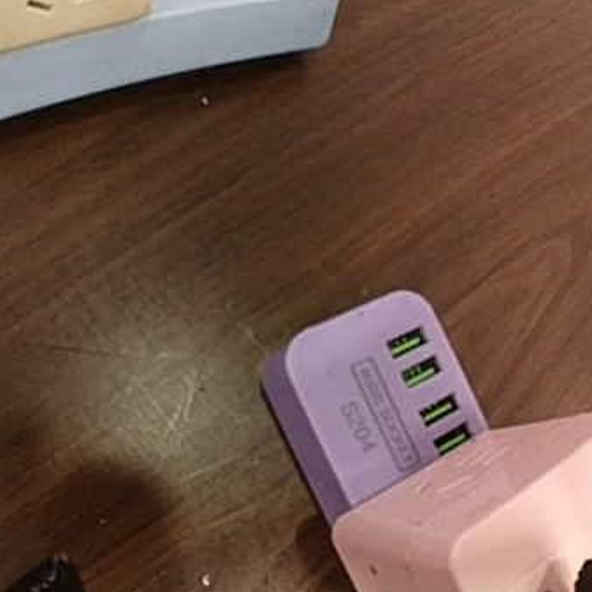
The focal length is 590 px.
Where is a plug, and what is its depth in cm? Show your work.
Location: (368, 390)
Edges: (288, 440), (458, 360)
Apparent size = √((458 - 288)² + (440 - 360)²) = 188 px
Real size ≈ 5.5 cm
Depth = focal length × real size / apparent size = 590 × 5.5 / 188 = 17.3 cm
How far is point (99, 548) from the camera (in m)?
0.15
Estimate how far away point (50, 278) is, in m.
0.17
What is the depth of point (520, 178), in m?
0.24
